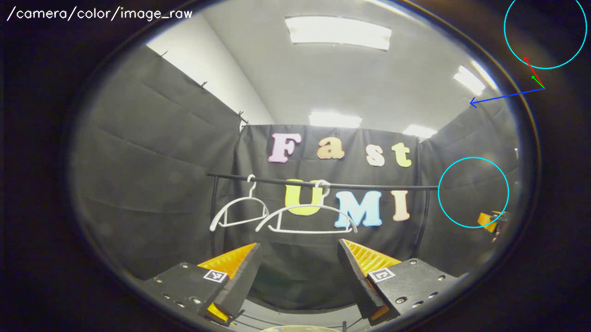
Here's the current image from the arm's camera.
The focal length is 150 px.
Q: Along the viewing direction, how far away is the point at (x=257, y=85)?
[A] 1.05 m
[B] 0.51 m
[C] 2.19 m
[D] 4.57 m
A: [C]
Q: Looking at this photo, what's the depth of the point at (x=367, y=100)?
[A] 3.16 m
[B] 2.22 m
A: [B]
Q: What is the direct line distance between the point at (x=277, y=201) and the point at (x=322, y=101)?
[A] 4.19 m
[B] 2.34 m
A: [B]
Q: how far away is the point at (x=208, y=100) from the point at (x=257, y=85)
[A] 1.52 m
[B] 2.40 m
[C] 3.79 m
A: [A]
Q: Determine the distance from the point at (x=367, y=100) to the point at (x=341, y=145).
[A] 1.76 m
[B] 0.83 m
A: [A]
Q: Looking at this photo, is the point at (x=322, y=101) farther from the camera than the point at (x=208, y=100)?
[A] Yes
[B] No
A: [A]
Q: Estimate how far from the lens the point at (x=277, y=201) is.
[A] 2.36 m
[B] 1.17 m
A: [B]
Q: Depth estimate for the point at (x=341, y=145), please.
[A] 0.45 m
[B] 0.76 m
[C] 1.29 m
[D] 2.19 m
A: [C]
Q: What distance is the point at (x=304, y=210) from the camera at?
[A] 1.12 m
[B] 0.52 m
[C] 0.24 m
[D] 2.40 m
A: [A]
